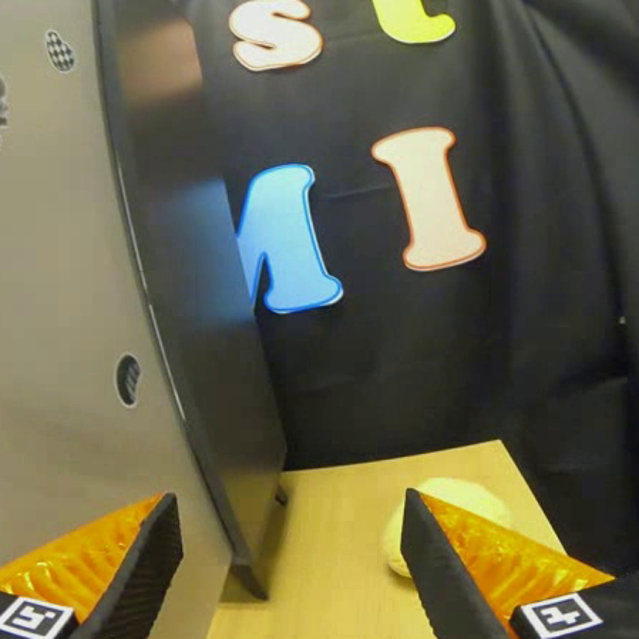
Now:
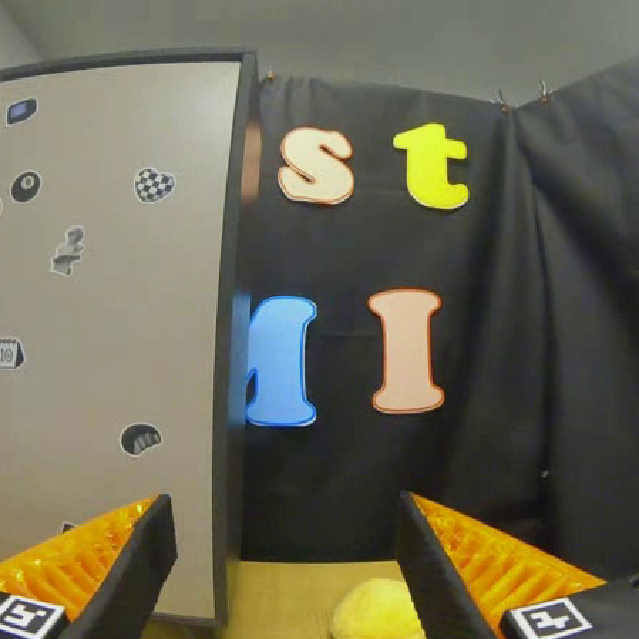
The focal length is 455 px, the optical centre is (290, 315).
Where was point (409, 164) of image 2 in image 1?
[377, 7]
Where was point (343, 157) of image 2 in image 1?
[301, 17]
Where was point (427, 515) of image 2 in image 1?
on the gripper
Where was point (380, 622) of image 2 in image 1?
hidden
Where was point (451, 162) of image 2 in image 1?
out of view
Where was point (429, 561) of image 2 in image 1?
on the gripper
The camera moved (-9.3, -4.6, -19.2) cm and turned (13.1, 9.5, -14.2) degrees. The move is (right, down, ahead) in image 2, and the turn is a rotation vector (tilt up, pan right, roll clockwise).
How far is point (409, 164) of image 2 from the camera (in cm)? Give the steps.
In image 1: (377, 7)
Lens distortion: too large to triangulate
Depth ≈ 111.3 cm
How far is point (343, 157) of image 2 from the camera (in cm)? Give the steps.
In image 1: (301, 17)
Lens distortion: too large to triangulate
Depth ≈ 110.5 cm
